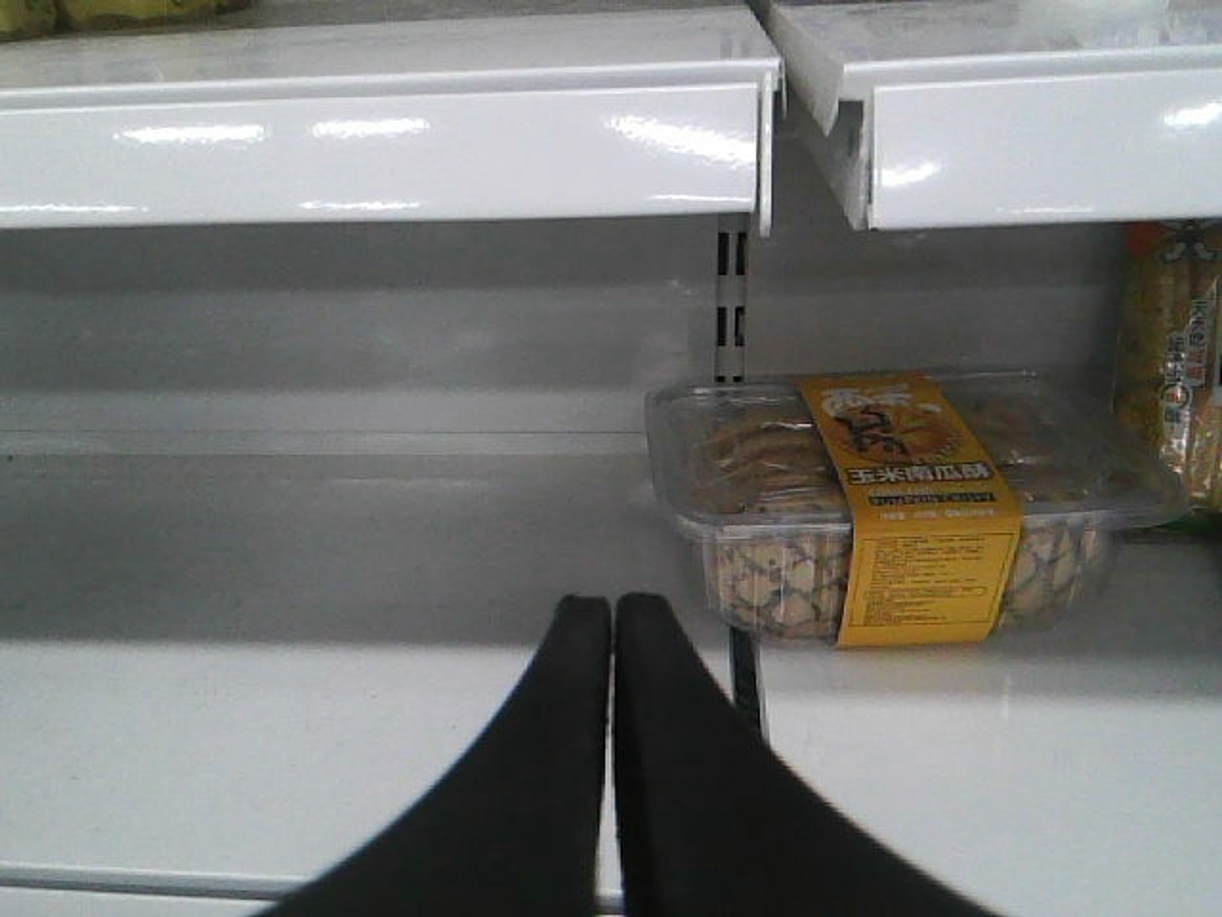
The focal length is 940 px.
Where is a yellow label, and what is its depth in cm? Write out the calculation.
Position in the image: (930, 501)
Opposite edges: (852, 515), (1009, 492)
Span in pixels = √((1009 - 852)² + (515 - 492)²) = 159 px
Real span ≈ 7.1 cm
Depth = focal length · real span / span in pixels = 940 · 7.1 / 159 = 42.0 cm
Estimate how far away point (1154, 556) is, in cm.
51.4
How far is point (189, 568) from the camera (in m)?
0.559
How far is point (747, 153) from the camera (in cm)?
21.1
